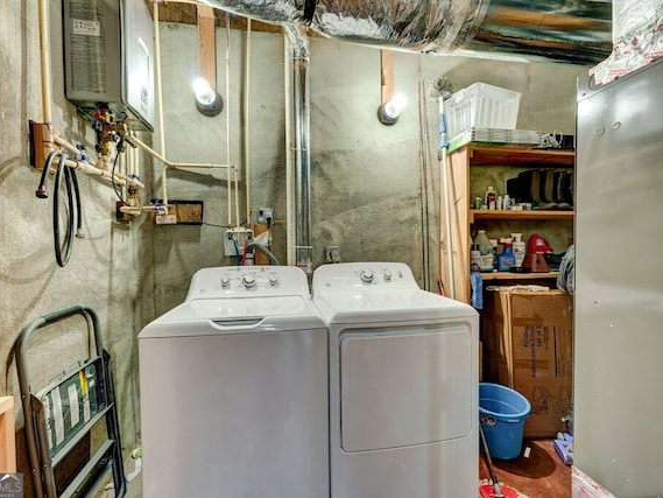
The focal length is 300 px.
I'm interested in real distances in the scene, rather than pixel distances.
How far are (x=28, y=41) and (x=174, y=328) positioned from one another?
1.17 meters

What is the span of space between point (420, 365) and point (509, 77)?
246 cm

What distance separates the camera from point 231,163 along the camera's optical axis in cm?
212

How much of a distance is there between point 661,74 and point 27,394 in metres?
1.97

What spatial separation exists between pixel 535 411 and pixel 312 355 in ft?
5.75

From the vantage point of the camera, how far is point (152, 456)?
115 cm

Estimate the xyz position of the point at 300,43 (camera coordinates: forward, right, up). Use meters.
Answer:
(1.92, -0.21, 1.32)

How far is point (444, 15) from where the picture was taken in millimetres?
1217

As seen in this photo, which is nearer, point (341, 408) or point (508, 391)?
point (341, 408)

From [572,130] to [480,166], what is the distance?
85 centimetres

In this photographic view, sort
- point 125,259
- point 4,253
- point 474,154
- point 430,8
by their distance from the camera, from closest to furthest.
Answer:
point 4,253, point 430,8, point 125,259, point 474,154

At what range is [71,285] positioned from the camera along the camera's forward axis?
127cm

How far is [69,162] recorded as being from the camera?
110cm

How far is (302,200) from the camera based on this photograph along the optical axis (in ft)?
6.77

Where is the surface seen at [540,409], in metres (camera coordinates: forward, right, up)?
(2.05, 1.39, -1.07)

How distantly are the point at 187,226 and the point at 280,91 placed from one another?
119 cm

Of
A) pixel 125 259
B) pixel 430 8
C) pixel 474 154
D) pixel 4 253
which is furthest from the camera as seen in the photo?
pixel 474 154

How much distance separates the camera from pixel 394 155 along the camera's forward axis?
7.69ft

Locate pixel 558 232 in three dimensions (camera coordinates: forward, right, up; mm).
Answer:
(2530, 1860, 134)

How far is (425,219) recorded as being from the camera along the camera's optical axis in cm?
237

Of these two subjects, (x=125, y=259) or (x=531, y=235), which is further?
(x=531, y=235)

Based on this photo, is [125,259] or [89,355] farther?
[125,259]

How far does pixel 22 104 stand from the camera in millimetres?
1018
